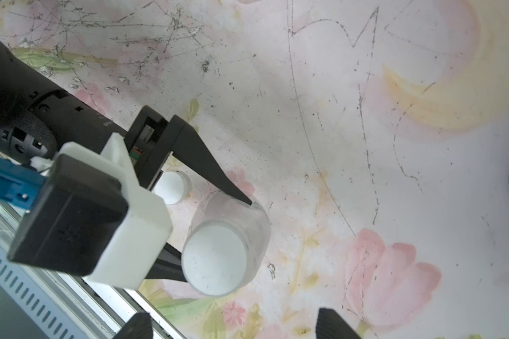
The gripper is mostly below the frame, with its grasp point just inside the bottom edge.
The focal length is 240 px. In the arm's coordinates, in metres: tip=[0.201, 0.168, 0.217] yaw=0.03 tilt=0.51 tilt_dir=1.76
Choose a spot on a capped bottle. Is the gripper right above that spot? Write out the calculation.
Capped bottle: at (226, 246)
Spot straight below the gripper: (239, 284)
Error right in the image ≈ -0.007 m
Error up in the image ≈ 0.019 m
Image right, in the arm's axes = (cos(yaw), sin(yaw)) = (cos(0.03), sin(0.03)) = (1.000, 0.030)
Image up, in the arm's axes = (-sin(yaw), cos(yaw)) = (-0.030, 1.000)
Move = error right * image right + error up * image up = -0.007 * (1.000, 0.030) + 0.019 * (-0.030, 1.000) = (-0.008, 0.019) m
Goal = tip + move = (0.201, 0.168) + (-0.008, 0.019) = (0.193, 0.187) m
Distance to move = sqrt((-0.008)^2 + 0.019^2) = 0.021 m
Lined up (within 0.02 m)? 0.021 >= 0.02, so no
